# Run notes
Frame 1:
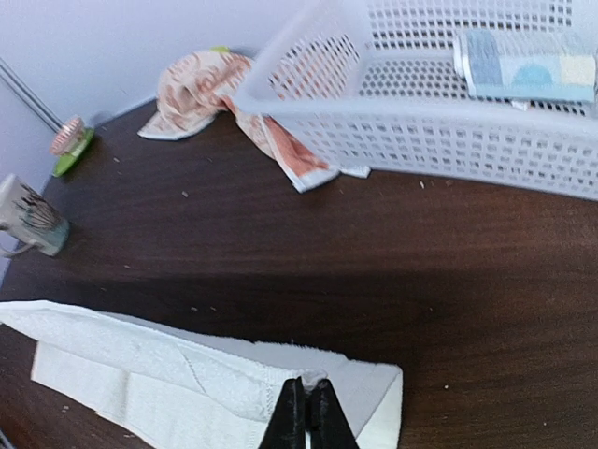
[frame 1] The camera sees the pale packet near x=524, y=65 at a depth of 219 mm.
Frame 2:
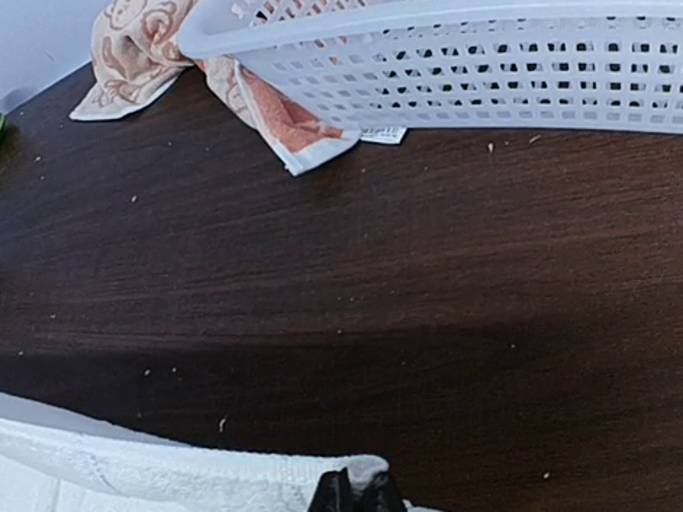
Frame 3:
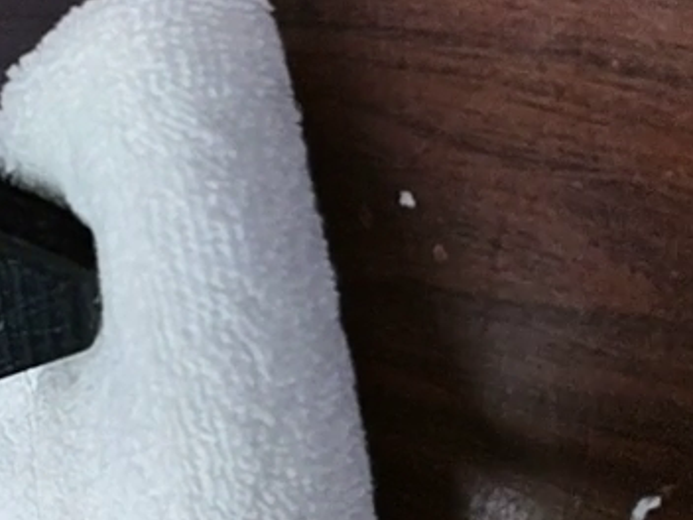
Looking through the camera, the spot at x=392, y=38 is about 84 mm away.
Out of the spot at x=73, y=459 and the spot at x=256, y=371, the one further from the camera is the spot at x=73, y=459.
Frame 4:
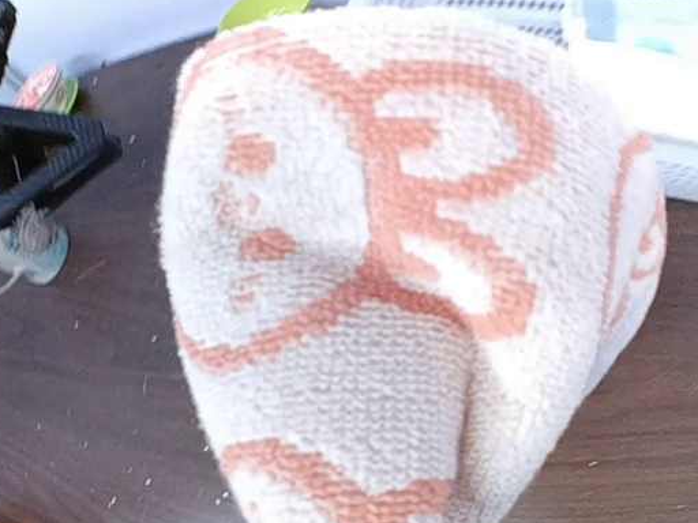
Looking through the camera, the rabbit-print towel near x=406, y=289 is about 59 mm away.
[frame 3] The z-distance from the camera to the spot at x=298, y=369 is 73 mm.
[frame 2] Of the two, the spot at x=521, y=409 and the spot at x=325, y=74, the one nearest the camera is the spot at x=521, y=409.
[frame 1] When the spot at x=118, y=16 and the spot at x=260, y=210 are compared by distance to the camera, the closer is the spot at x=260, y=210.
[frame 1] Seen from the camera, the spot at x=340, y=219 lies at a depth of 266 mm.
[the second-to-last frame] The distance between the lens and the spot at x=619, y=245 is 71 mm.
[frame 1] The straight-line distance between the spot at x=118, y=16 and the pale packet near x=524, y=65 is 649 mm.
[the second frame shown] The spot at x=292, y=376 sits 229 mm from the camera.
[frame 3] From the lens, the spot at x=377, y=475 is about 91 mm away.
